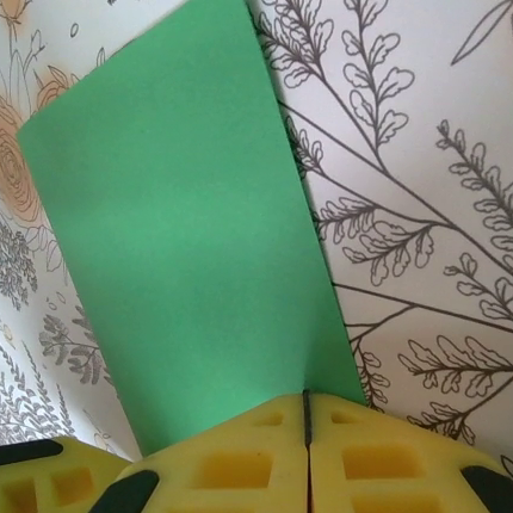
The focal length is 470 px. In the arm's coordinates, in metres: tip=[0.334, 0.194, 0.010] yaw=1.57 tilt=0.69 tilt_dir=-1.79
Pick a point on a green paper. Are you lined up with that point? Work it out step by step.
Green paper: at (162, 167)
Spot straight below the gripper: (311, 413)
Offset right in the image ≈ -0.037 m
Offset up in the image ≈ 0.047 m
Image right, in the arm's axes = (cos(yaw), sin(yaw)) = (cos(1.57), sin(1.57)) = (0.001, 1.000)
Image up, in the arm's axes = (-sin(yaw), cos(yaw)) = (-1.000, 0.001)
Move = offset right × image right + offset up × image up = -0.037 × (0.001, 1.000) + 0.047 × (-1.000, 0.001) = (-0.047, -0.037) m
Target = tip + move = (0.334, 0.194) + (-0.047, -0.037) = (0.287, 0.157) m
Distance to move = √((-0.047)² + (-0.037)²) = 0.060 m
Lined up (within 0.02 m)? 0.060 ≥ 0.02, so no
